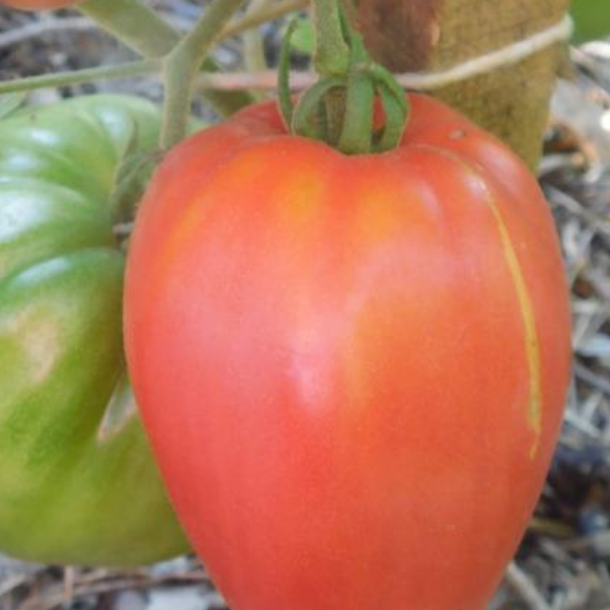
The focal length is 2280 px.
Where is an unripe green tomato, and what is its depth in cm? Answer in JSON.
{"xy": [22, 344], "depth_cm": 48.9}
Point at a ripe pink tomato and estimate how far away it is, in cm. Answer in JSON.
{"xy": [349, 392], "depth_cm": 39.4}
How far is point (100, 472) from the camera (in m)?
0.491
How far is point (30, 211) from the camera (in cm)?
50.1
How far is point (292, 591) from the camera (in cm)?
40.6
